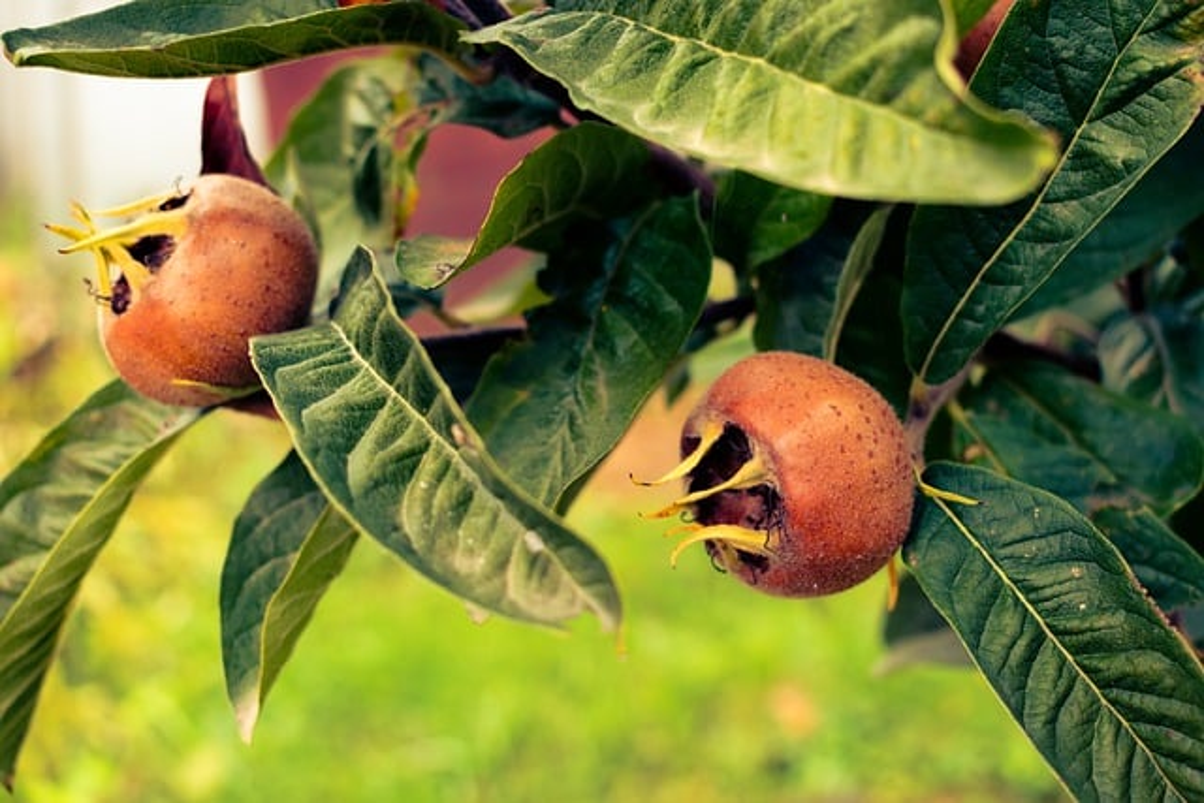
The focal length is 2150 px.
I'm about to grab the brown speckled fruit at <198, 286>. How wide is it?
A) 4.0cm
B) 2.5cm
A

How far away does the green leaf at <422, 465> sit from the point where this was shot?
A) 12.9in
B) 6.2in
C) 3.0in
A

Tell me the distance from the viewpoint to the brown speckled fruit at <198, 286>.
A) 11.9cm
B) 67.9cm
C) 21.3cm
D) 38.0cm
D

